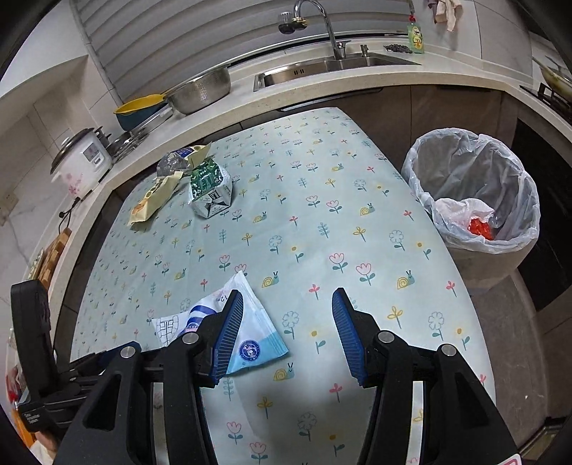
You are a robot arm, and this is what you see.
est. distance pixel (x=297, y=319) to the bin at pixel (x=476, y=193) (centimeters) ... 45.8
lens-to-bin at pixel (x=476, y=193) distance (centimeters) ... 34.2
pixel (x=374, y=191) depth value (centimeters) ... 26.2
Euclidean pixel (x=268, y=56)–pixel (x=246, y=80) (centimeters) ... 20.1
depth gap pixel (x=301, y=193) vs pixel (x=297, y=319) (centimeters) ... 10.2
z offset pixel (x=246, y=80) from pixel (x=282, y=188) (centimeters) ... 44.8
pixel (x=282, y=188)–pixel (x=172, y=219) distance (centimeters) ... 21.5
